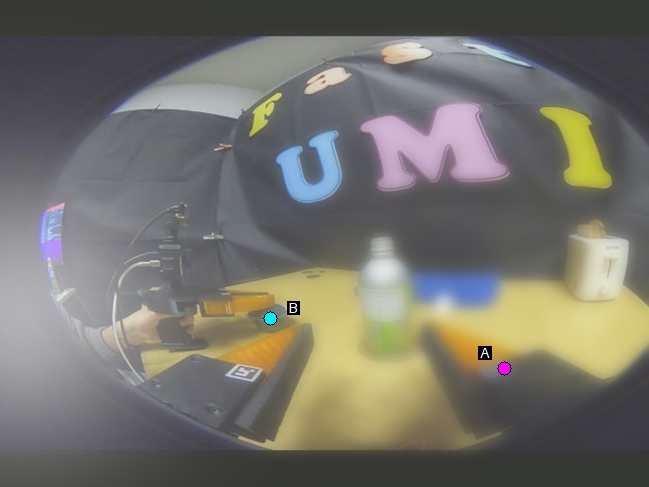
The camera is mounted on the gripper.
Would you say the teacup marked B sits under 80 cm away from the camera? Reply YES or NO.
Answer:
YES.
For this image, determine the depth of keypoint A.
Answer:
The depth is 4.3 cm.
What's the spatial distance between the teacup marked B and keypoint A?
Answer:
About 34.7 cm, straight-line.
